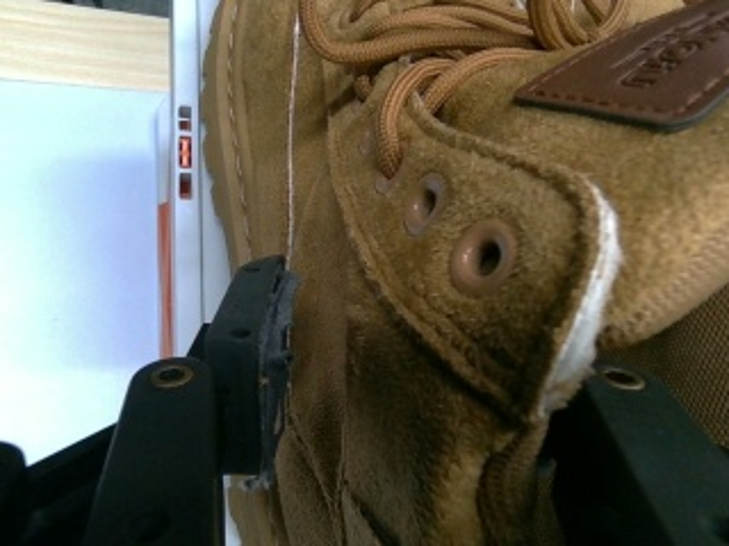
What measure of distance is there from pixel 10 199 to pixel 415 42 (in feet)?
0.990

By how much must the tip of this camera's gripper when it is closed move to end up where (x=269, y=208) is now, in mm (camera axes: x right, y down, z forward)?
(-28, -21, 27)

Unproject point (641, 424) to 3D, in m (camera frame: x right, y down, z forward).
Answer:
(0.035, 0.019, 0.066)

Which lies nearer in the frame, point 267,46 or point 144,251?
point 267,46

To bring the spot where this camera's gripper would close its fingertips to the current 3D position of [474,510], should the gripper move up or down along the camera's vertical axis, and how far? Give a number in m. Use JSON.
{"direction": "down", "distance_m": 0.030}

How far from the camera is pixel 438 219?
74mm

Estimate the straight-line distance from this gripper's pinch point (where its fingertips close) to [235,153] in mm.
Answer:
79

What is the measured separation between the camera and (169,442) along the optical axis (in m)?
0.058

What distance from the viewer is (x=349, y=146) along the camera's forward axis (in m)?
0.106

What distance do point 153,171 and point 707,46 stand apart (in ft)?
1.083

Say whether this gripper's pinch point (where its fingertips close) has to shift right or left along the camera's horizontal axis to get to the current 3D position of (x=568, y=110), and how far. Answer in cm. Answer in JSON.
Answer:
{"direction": "right", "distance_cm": 3.0}

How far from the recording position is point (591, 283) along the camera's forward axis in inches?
2.17

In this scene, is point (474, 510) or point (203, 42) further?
point (203, 42)

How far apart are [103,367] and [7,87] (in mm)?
194

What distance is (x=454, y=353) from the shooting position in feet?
0.217

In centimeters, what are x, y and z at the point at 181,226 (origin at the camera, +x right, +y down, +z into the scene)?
(-6.7, -1.7, 17.7)

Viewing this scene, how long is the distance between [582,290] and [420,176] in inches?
1.36

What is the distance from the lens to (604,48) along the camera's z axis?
0.086 meters

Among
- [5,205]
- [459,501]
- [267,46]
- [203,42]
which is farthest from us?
[5,205]

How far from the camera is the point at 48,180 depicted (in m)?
0.308

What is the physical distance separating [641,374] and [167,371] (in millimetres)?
70

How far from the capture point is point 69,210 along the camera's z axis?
31.1 cm

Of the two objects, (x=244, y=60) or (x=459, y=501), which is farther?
(x=244, y=60)

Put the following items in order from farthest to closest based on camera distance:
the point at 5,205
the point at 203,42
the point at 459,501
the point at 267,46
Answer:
the point at 5,205, the point at 203,42, the point at 267,46, the point at 459,501

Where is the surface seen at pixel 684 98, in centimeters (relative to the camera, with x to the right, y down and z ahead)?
(4.1, -2.3, 6.7)

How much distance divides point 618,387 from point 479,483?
24 millimetres

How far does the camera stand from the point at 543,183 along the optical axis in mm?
64
